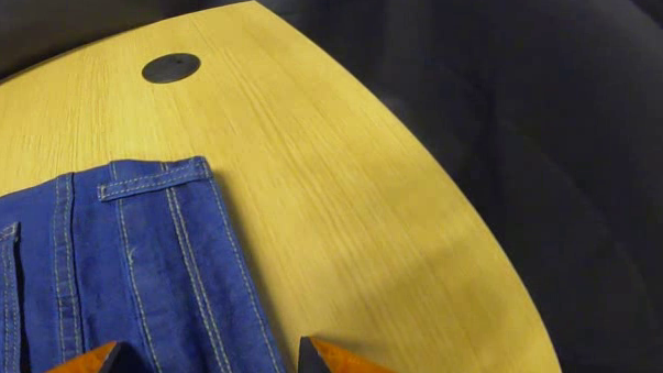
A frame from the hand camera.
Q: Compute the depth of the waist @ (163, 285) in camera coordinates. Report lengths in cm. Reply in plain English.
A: 14.2 cm.
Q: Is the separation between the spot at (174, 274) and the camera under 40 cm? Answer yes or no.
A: yes
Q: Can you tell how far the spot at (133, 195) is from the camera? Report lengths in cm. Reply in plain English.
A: The spot at (133, 195) sits about 16.8 cm away.
